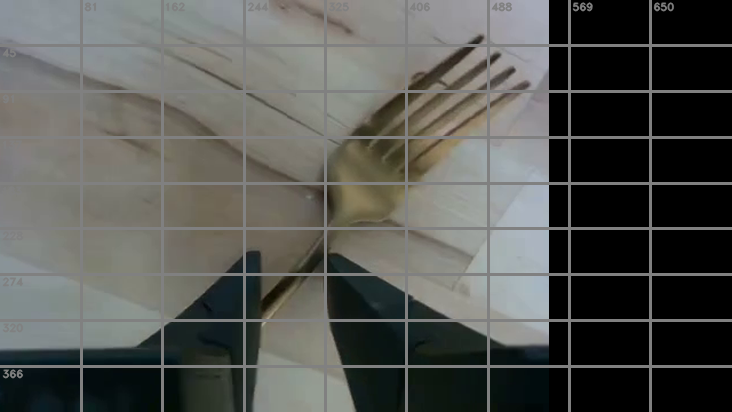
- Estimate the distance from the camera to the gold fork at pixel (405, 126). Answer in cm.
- 10.1 centimetres
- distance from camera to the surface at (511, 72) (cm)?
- 10.0 centimetres
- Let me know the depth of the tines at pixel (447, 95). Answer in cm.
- 10.0 centimetres
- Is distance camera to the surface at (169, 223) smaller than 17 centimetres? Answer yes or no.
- yes
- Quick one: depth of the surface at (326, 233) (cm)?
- 10.8 centimetres
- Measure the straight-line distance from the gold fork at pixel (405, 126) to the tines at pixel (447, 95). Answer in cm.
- 1.4 centimetres
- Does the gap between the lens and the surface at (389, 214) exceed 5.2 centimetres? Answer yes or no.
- yes
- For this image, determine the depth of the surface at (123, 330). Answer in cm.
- 11.1 centimetres
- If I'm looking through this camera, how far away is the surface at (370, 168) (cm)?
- 10.3 centimetres
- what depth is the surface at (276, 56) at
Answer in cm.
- 9.3 centimetres
